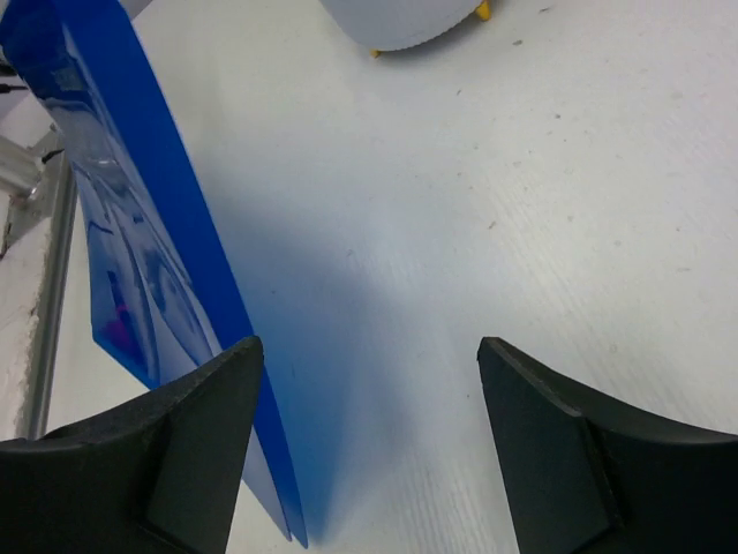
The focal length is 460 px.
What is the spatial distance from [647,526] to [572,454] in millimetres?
19

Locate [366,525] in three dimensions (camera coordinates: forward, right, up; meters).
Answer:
(0.220, -0.004, -0.120)

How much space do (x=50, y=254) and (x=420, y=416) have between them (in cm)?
51.4

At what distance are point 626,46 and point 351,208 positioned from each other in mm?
183

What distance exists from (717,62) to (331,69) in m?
0.27

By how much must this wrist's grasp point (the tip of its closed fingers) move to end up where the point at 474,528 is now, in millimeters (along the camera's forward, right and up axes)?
(47, 45, -84)

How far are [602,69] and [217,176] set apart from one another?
1.024 feet

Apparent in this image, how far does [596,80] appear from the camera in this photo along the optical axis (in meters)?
0.25

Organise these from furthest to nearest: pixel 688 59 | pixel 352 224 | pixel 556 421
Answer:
pixel 352 224 > pixel 688 59 > pixel 556 421

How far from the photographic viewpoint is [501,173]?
10.06 inches

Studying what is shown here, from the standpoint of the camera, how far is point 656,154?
215 mm

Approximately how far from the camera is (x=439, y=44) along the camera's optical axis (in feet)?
1.05

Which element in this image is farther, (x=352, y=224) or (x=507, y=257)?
(x=352, y=224)

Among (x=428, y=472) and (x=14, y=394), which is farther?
(x=14, y=394)

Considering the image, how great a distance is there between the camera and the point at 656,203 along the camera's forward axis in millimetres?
207

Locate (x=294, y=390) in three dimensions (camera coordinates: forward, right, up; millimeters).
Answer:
(273, -48, -66)

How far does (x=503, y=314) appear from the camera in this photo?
0.22m

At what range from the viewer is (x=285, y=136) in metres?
0.38

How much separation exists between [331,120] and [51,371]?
359mm

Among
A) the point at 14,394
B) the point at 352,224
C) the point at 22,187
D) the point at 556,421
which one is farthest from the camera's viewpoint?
the point at 22,187

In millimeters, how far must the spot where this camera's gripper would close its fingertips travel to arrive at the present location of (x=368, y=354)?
108

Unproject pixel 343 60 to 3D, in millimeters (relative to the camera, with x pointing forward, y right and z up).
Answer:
(375, -26, 182)

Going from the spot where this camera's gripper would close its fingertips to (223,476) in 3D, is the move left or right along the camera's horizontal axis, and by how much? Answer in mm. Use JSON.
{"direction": "left", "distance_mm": 36}

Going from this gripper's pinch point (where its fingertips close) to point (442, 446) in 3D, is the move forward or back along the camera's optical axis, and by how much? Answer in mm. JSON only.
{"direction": "forward", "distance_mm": 67}

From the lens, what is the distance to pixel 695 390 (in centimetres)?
17.4

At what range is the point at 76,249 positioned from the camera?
501 millimetres

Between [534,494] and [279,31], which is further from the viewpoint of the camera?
[279,31]
